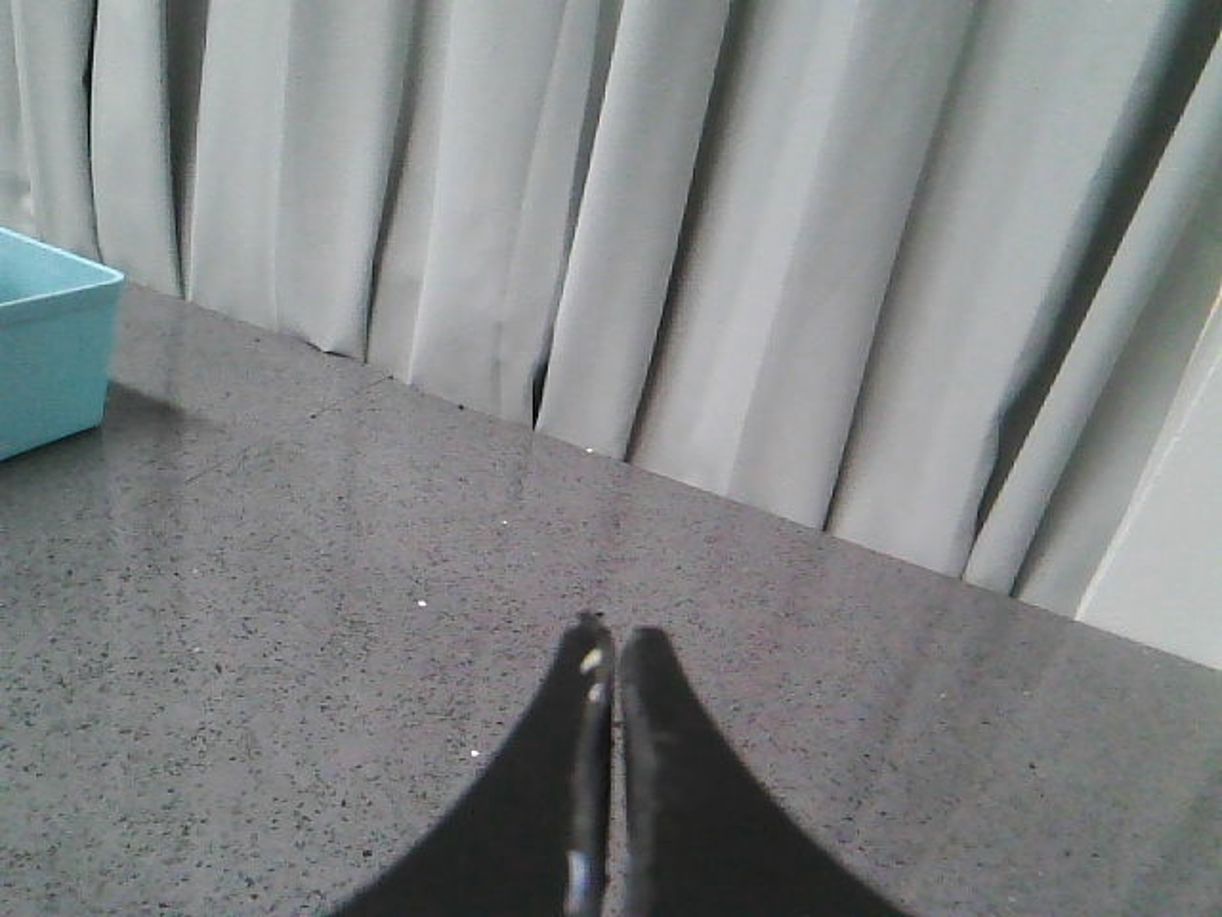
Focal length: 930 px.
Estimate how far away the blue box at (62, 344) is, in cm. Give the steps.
Physical size ≈ 11.6 cm
Edges: (62, 251), (62, 436)
Size in the image = 436 - 251 = 185 px
Depth = focal length * physical size / size in the image = 930 * 11.6 / 185 = 58.3 cm
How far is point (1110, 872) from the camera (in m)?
0.458
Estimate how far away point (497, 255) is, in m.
0.706
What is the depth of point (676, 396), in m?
0.739
